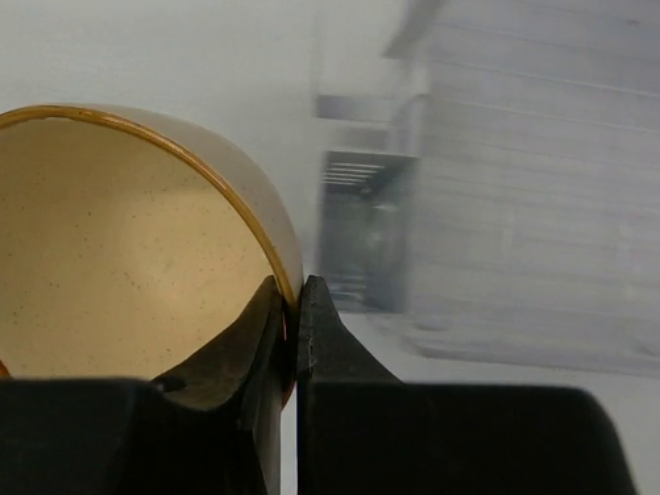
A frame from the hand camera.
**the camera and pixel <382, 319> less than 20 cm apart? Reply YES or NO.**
NO.

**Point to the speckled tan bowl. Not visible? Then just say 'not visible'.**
<92, 254>

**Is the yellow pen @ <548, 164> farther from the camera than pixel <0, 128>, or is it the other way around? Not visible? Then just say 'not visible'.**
not visible

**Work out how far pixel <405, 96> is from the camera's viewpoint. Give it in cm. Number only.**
38.6

